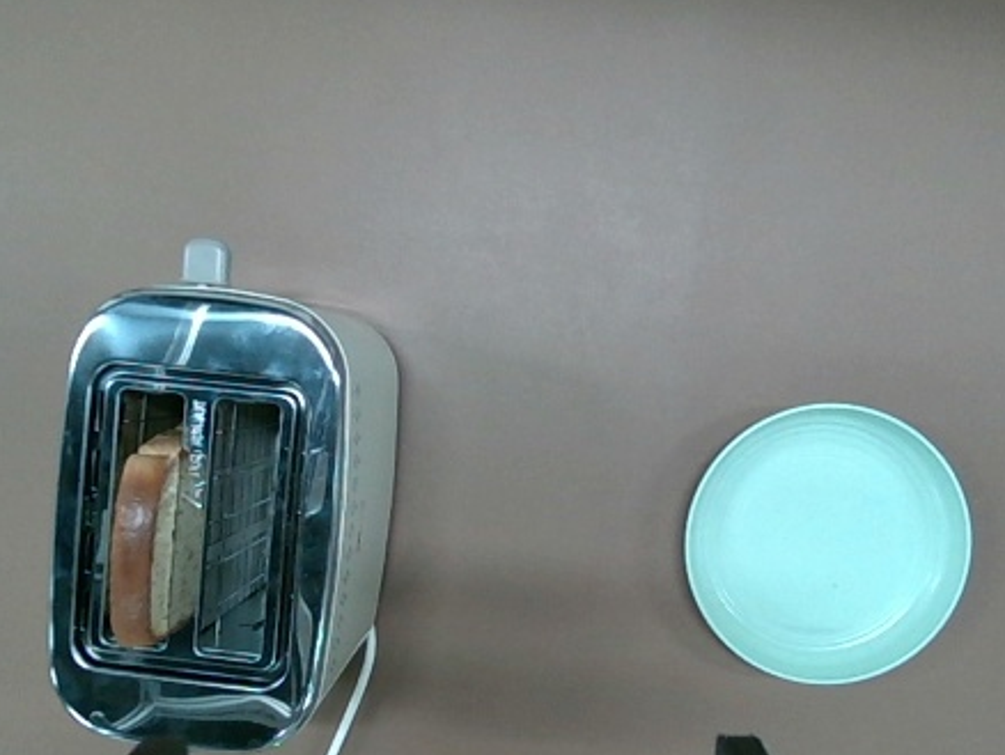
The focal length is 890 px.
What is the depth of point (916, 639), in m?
0.627
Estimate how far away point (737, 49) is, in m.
0.623
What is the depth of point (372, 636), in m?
0.653
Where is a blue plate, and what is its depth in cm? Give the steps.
Position in the image: (829, 545)
Edge pixels: (687, 543), (971, 543)
Size in the image = 971 - 687 = 284 px
Actual size ≈ 19.9 cm
Distance from the camera = focal length × actual size / size in the image = 890 × 19.9 / 284 = 62.4 cm
